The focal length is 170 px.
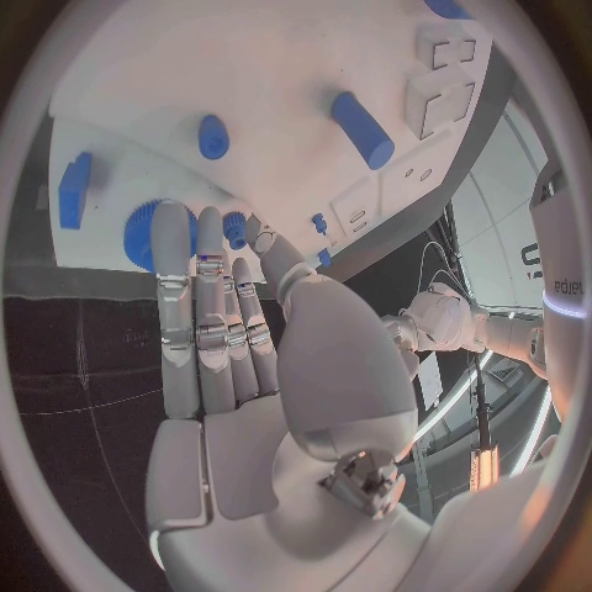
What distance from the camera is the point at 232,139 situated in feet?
0.225

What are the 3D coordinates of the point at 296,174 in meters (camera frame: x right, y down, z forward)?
(0.004, -0.071, 0.110)

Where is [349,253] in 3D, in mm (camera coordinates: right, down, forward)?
(146, -83, 391)

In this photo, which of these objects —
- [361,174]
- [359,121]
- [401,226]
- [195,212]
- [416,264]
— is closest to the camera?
[359,121]

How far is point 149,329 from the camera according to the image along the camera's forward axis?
0.539m

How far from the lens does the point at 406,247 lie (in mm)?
654

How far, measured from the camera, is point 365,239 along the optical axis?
0.348 metres

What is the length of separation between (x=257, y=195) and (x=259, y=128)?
45 mm

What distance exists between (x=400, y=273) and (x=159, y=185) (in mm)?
847

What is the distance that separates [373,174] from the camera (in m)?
0.156

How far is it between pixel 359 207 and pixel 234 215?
0.159 metres

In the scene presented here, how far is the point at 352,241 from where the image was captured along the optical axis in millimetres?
320

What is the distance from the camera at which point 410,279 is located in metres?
0.672

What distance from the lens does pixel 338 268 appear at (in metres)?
0.466

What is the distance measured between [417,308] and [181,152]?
44.2 centimetres

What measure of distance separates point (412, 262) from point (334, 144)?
784mm

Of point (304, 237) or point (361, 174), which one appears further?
point (304, 237)

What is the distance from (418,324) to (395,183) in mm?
254

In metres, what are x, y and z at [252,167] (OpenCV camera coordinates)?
(-0.023, -0.063, 0.089)

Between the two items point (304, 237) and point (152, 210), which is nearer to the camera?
point (152, 210)

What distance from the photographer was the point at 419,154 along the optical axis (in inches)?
5.27

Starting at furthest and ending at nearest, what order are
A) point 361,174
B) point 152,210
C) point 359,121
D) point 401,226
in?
point 401,226
point 361,174
point 152,210
point 359,121

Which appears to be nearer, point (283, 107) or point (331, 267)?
point (283, 107)
